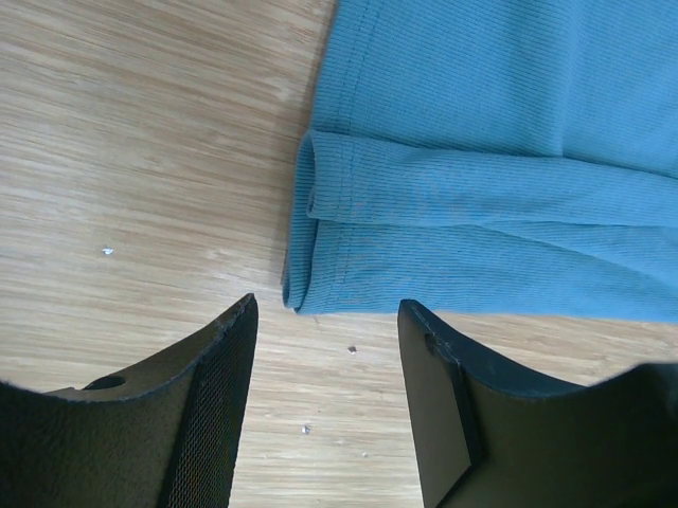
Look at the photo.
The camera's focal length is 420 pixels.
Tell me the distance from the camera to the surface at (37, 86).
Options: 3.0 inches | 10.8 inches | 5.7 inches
5.7 inches
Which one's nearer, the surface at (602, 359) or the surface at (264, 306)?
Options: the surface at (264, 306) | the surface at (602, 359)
the surface at (264, 306)
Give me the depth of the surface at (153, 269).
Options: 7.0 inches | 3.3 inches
7.0 inches
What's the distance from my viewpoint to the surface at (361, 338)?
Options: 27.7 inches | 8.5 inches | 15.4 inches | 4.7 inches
8.5 inches
